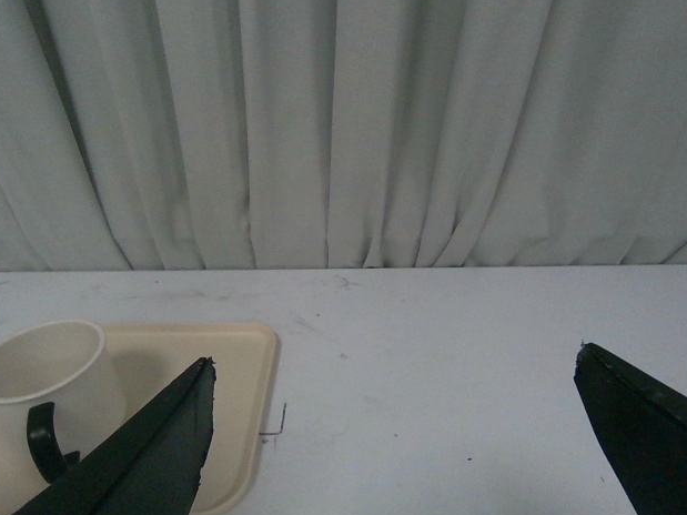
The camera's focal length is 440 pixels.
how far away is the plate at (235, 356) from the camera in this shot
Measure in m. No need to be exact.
0.48 m.
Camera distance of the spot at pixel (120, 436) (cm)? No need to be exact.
7 cm.
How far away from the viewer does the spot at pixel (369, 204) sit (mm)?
552 mm.
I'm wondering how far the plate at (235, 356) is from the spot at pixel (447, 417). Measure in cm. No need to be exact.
23 cm.
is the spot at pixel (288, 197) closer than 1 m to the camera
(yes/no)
Yes.
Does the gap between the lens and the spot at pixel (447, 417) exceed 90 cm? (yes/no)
No.
